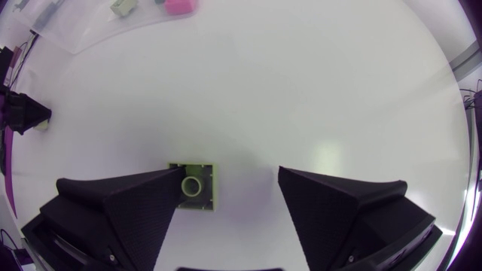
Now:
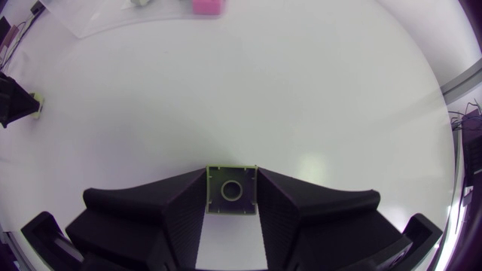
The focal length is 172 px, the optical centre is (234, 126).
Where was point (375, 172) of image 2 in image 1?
[375, 159]
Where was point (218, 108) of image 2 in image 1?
[192, 103]
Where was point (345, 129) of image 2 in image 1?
[334, 113]
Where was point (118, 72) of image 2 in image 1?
[107, 81]
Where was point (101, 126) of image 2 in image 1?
[96, 131]
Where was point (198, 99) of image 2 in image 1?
[174, 97]
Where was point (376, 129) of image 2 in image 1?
[375, 110]
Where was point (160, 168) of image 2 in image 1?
[144, 164]
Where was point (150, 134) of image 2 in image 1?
[134, 134]
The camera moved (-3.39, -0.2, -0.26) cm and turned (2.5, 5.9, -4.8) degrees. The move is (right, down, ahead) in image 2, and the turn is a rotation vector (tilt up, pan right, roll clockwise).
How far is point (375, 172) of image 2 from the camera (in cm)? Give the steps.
In image 1: (375, 159)
Lens distortion: too large to triangulate
Estimated depth: about 13.3 cm
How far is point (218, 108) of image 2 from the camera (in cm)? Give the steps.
In image 1: (192, 103)
Lens distortion: small
With the camera's turn undone = (192, 103) rotated by (-2.5, -5.9, 4.8) degrees = (175, 106)
Parallax in x = 175 - 218 = -43 px
Pixels from centre = 175 - 234 = -59 px
Depth = (focal length * move right - pixels from centre * move ahead) / parallax = (172 * (-3.39) - (-59) * (-0.26)) / (-43) = (-583.08 - 15.34) / (-43) = -598.42 / (-43) = 13.9 cm
